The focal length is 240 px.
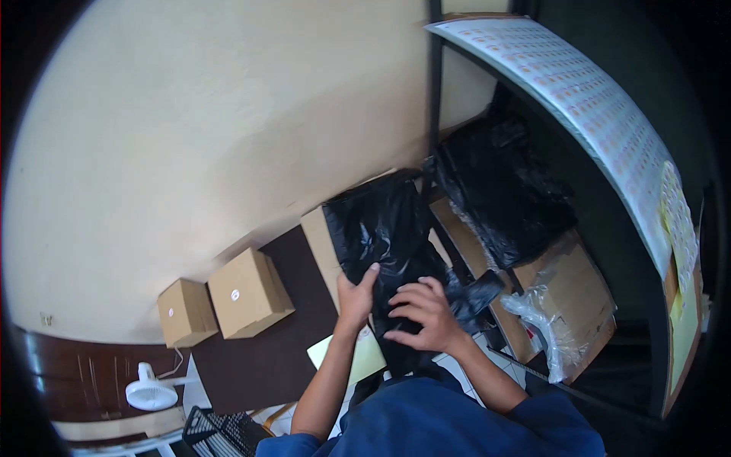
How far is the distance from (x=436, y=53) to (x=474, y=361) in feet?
1.933

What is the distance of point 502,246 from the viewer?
0.525 meters

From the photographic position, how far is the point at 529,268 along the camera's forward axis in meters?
0.518

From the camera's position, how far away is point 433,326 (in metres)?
0.341

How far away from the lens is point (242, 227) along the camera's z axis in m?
0.641

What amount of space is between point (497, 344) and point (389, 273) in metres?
1.036

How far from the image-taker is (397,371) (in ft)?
1.338

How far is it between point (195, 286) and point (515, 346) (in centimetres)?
131.7

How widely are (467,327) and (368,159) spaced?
525 millimetres

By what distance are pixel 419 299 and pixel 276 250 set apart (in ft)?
1.861

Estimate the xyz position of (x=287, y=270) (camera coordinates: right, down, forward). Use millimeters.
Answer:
(-250, 97, 776)

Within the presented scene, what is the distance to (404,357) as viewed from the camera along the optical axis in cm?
41.5

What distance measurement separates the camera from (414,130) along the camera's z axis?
60.0 centimetres

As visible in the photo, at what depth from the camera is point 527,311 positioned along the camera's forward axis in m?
0.451

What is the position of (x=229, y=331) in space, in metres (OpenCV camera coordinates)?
(-0.374, 0.254, 0.559)

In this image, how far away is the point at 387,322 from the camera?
40.1 centimetres

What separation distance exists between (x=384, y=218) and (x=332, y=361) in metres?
0.269

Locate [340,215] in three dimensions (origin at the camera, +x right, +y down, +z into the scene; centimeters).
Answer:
(-3.0, -4.1, 35.3)
